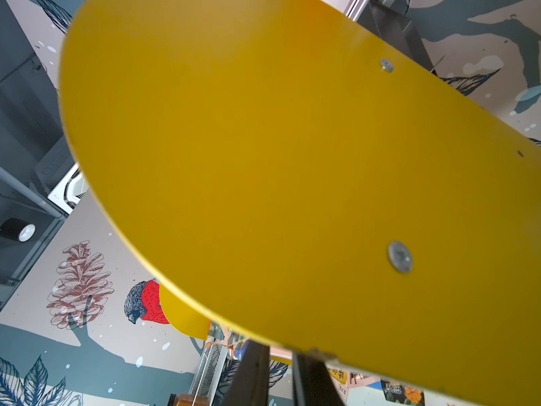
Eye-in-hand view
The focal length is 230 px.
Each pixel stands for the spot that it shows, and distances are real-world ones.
**Question:** Say how far pixel (503, 160) is from pixel (116, 203).
**Answer:** 0.224 m

**Question:** Say how far pixel (91, 362) is from pixel (453, 68).
**Answer:** 1.055 m

**Question:** Say how far pixel (27, 277) is from pixel (321, 19).
**Answer:** 0.985 m

